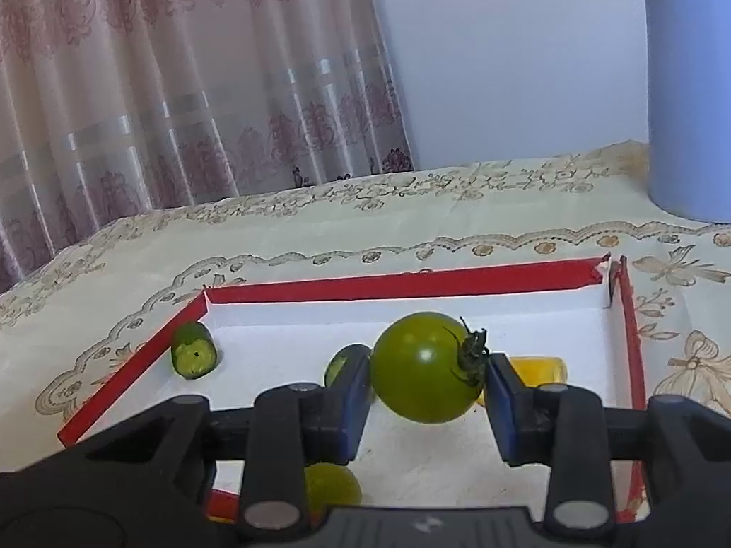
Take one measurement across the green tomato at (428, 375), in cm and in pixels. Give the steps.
True size ≈ 3.0 cm
Edges: (428, 311), (428, 423)
Size in pixels = 423 - 311 = 112 px
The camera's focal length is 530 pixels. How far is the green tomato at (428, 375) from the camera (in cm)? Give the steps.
Distance from the camera = focal length * true size / size in pixels = 530 * 3.0 / 112 = 14.2 cm
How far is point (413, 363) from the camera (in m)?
0.132
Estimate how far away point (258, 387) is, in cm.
32.0
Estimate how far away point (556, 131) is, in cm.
121.6
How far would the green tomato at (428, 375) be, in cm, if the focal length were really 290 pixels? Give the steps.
Distance from the camera = focal length * true size / size in pixels = 290 * 3.0 / 112 = 7.8 cm
